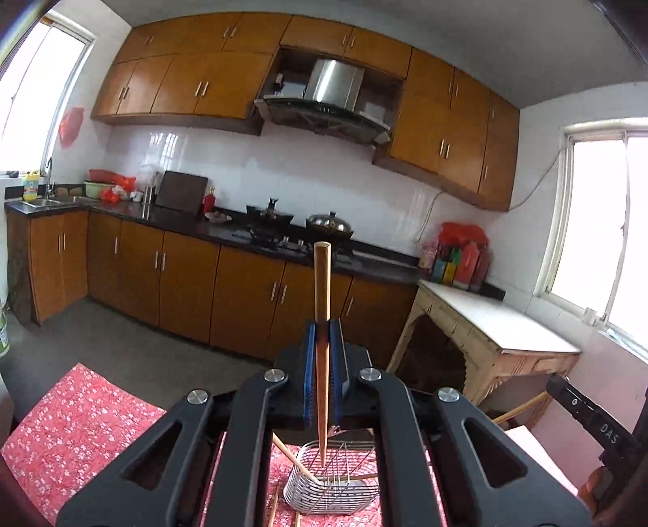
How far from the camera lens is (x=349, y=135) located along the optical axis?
5.300ft

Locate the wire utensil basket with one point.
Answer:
(332, 483)

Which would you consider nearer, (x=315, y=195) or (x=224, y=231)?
(x=224, y=231)

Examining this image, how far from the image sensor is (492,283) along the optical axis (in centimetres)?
167.2

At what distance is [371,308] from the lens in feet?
4.769

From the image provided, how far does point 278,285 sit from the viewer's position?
4.528 feet

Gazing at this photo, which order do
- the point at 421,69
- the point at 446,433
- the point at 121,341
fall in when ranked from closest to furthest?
the point at 446,433
the point at 121,341
the point at 421,69

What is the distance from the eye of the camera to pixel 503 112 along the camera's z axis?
4.554 feet

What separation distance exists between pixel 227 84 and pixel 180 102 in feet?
1.180

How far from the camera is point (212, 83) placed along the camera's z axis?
1.236m

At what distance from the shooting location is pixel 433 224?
6.416 ft

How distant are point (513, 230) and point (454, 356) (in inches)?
43.61

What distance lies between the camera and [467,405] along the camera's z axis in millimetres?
58

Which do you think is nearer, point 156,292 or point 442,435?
point 442,435

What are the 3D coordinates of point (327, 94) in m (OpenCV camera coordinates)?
(0.030, -1.106, 1.371)

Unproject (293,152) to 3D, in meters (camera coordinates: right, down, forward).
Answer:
(-0.227, -0.843, 1.756)

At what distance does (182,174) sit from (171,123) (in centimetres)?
46.3

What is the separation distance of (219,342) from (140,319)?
0.634 m
